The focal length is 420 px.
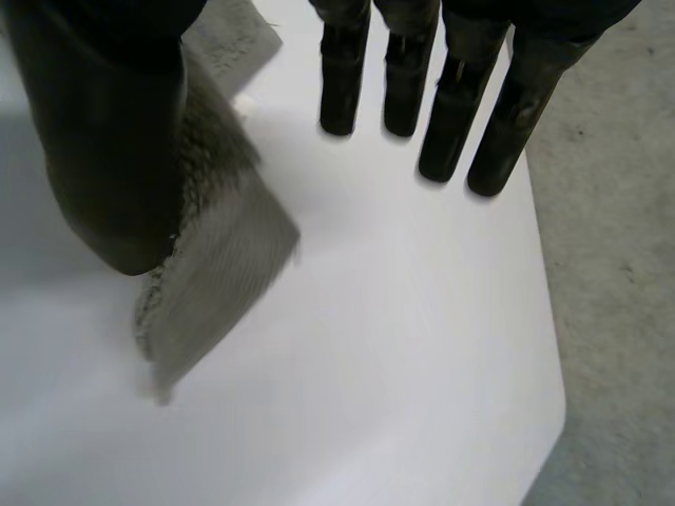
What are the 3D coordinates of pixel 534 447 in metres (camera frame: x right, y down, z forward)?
(0.269, 0.266, 0.553)

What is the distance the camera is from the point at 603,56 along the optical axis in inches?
21.79

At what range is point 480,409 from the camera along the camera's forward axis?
445mm

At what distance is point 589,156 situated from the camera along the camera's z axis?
1.919 ft

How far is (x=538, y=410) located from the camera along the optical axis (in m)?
0.57

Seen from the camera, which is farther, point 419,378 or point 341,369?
point 419,378

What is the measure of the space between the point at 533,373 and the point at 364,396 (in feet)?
1.20

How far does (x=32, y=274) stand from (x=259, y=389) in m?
0.13

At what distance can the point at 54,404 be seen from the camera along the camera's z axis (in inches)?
6.78

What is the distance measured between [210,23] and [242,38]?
0.02 metres

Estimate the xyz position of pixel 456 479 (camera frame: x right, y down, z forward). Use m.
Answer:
(0.118, 0.222, 0.398)

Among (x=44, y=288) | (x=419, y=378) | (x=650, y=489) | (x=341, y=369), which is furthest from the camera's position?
(x=650, y=489)

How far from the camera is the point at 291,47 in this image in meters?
0.30

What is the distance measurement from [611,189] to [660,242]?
94 mm

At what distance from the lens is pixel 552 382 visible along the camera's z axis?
24.67 inches

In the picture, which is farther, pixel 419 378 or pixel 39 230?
pixel 419 378

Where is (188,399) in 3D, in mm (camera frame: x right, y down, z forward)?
(-75, 78, 214)

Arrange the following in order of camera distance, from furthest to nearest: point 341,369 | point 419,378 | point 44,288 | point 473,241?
point 473,241, point 419,378, point 341,369, point 44,288

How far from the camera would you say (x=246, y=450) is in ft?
0.78

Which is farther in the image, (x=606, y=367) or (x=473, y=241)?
(x=606, y=367)

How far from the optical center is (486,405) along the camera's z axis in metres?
0.46

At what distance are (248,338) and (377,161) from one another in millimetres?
191

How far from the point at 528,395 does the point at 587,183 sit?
311 millimetres
